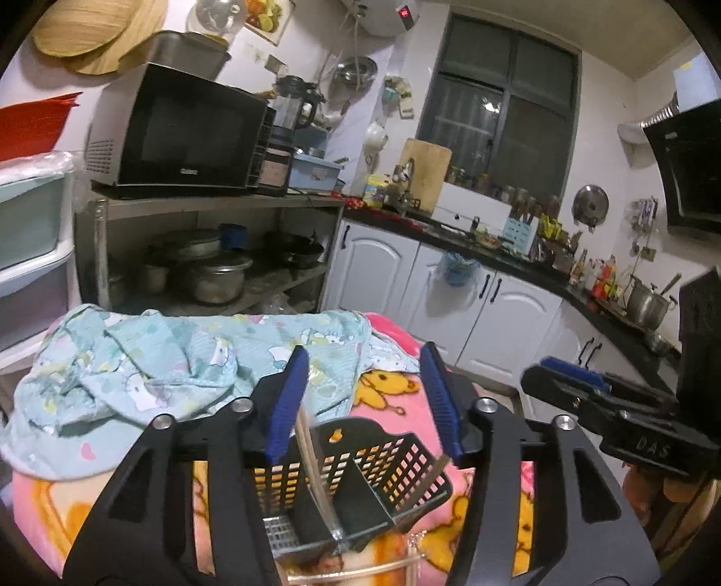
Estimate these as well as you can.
Query: Of point (367, 381) and point (241, 440), which lies nearer to the camera?
Result: Point (241, 440)
Query: Which of the two, point (241, 66) or the basket near (397, 469), is further from the camera?
Result: Point (241, 66)
Query: Given point (523, 328) and point (284, 480), return the one farther from the camera.
Result: Point (523, 328)
